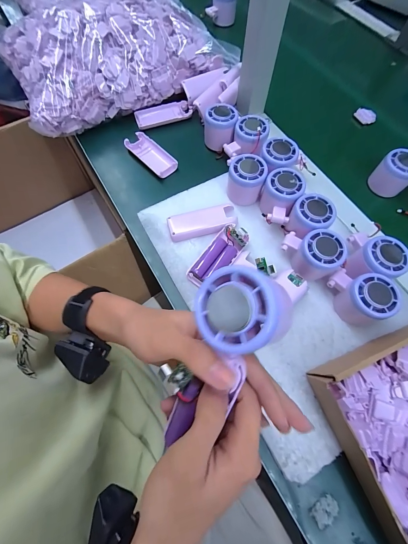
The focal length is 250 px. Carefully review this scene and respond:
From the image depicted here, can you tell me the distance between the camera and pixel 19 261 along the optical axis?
0.999 ft

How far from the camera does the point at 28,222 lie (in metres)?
0.769

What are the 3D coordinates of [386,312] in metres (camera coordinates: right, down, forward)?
(0.210, 0.046, 0.292)

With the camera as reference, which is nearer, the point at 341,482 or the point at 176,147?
the point at 341,482

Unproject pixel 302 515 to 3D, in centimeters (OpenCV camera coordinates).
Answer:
(10.5, 25.9, 27.0)

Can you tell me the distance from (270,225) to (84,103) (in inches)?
14.97

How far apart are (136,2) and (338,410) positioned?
2.276 ft

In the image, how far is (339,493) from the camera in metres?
0.276

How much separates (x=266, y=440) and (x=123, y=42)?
2.100 feet

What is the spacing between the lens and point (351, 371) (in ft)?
0.818

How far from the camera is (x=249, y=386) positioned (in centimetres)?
18.6

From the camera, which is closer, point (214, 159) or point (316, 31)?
point (214, 159)

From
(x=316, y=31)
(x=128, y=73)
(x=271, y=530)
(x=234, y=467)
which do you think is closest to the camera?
(x=234, y=467)

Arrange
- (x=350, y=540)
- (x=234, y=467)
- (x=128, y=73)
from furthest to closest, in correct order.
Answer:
(x=128, y=73) > (x=350, y=540) > (x=234, y=467)

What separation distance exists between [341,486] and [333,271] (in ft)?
0.803

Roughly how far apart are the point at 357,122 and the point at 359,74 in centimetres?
38.8

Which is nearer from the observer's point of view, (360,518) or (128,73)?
(360,518)

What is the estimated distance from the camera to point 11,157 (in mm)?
641

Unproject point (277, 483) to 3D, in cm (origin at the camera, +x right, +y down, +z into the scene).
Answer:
(8.2, 23.5, 28.2)

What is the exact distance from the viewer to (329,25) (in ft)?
2.214

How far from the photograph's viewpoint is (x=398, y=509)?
241 millimetres

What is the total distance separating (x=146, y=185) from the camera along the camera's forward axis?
432 mm

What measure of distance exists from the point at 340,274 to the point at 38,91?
551mm
